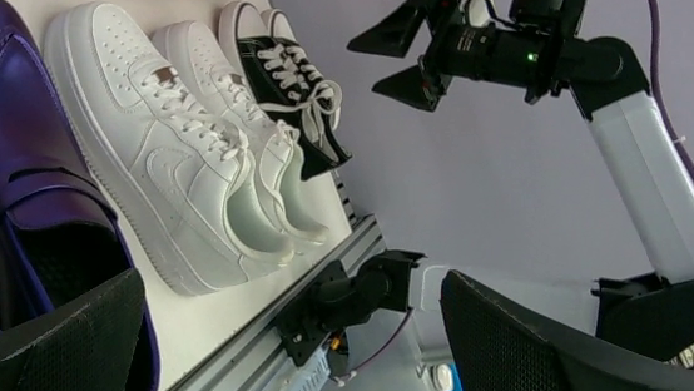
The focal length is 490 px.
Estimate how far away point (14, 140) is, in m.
0.300
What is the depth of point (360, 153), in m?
0.926
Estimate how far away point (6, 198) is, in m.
0.276
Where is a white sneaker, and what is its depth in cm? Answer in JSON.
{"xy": [170, 162], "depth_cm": 40.5}
